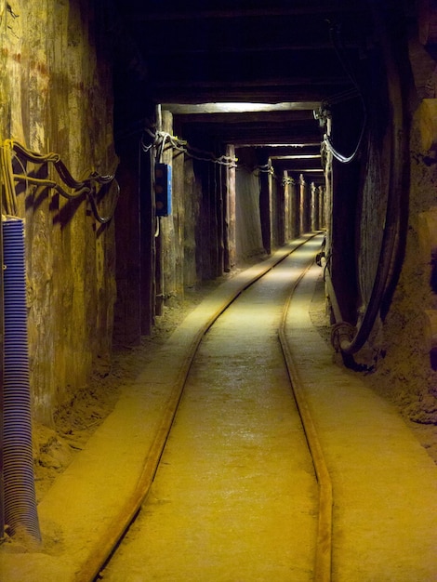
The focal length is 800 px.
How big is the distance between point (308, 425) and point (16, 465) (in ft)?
10.1

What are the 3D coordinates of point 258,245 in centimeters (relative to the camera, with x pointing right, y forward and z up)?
(141, 2781, 157)

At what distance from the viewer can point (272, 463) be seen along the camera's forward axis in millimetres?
5906

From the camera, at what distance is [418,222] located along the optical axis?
21.5ft

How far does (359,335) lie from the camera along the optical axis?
8.56 m

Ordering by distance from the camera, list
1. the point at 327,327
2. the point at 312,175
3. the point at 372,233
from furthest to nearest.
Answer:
the point at 312,175, the point at 327,327, the point at 372,233

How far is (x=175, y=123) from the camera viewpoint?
14.8 m

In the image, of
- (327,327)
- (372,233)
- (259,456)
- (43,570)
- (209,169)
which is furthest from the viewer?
(209,169)

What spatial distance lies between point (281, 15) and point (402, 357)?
4.20 meters

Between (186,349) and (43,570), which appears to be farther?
(186,349)

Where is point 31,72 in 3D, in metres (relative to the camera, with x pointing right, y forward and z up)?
(-1.32, 5.62, 1.54)

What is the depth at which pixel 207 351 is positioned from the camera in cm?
1056

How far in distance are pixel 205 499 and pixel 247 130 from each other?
45.6ft

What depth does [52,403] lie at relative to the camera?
615 centimetres

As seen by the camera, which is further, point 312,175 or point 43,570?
point 312,175

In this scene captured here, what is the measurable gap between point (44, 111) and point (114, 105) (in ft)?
16.1

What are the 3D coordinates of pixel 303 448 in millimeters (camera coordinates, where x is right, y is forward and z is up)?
(666, 6250, -1234)

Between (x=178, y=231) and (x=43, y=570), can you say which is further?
(x=178, y=231)

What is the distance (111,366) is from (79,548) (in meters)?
4.19

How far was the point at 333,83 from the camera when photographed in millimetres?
10695

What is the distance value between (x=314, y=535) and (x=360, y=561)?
1.34 ft

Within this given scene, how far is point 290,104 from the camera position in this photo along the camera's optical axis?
43.4 feet

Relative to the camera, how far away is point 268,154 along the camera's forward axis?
26953 millimetres
